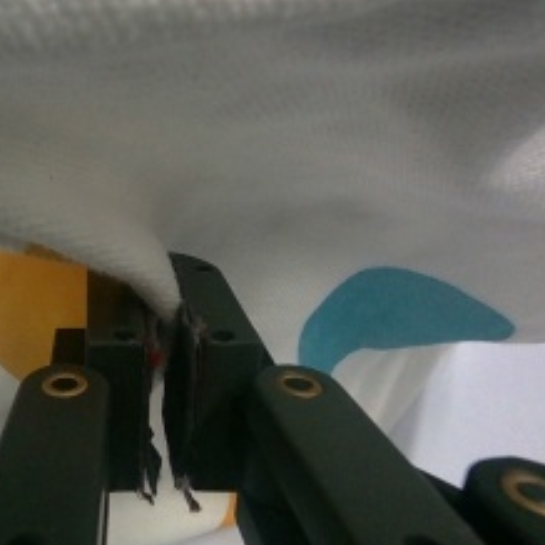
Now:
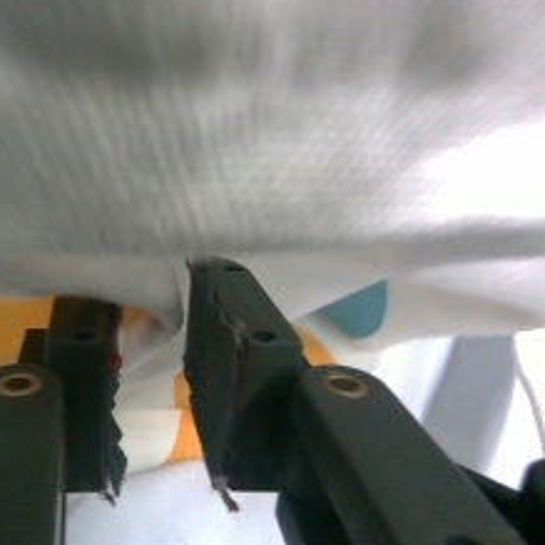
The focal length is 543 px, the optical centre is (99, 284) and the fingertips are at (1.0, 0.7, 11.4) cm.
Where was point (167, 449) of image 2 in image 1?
[220, 519]
